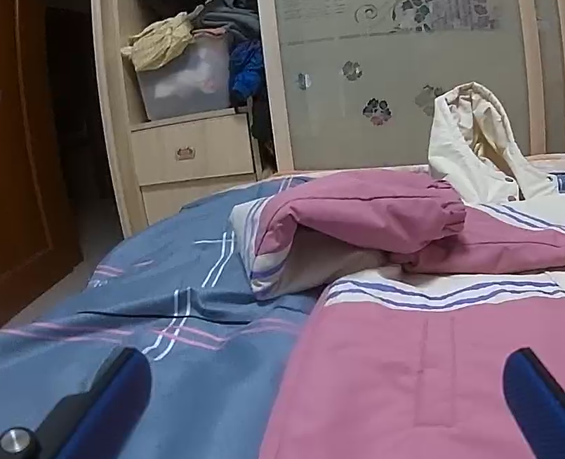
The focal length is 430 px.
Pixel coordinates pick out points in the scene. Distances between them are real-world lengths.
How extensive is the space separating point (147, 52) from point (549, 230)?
4.263 ft

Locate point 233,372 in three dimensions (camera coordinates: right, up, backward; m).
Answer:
(-0.039, -0.109, -0.318)

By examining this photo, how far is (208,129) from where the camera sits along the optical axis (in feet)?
4.505

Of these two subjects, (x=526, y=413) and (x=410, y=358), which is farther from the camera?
(x=410, y=358)

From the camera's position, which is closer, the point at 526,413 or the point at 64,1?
the point at 526,413

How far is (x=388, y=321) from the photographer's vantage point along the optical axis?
339mm

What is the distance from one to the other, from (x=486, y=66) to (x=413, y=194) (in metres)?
0.916

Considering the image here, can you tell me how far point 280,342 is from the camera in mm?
347

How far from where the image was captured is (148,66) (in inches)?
52.31

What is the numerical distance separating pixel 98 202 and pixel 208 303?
9.718 feet

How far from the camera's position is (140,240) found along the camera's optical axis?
2.449ft

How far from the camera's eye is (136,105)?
4.722 ft

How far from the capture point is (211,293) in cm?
43.9

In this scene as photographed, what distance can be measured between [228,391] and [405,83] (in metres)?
1.086

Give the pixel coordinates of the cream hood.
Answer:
(473, 131)

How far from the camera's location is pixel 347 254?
43.7 cm

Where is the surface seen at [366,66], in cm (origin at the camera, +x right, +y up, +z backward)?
(23.5, 46.9, -116.2)

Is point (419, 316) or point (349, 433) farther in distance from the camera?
point (419, 316)
